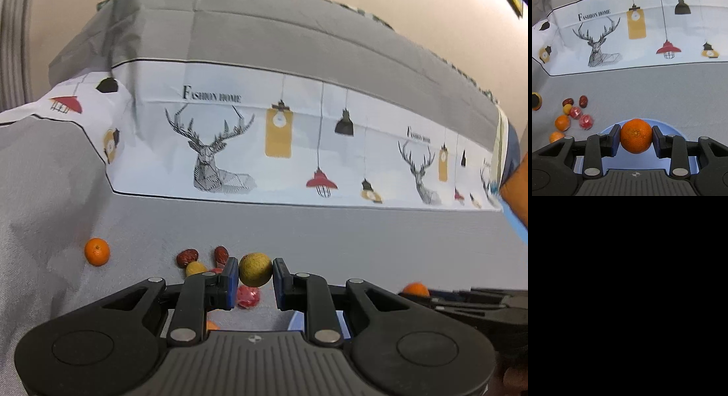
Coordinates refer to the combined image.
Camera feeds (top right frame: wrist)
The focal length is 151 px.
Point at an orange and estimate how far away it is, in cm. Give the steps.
Location: (635, 135)
Endpoints: (636, 118), (636, 154)
Span in pixels = 154 - 118 = 36 px
Actual span: about 3.2 cm
Depth = focal length * actual span / span in pixels = 151 * 3.2 / 36 = 13.4 cm
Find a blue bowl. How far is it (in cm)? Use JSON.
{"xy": [675, 129], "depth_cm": 25.6}
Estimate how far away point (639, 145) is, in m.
0.120
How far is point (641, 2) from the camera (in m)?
0.457
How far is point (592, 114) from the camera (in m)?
0.349
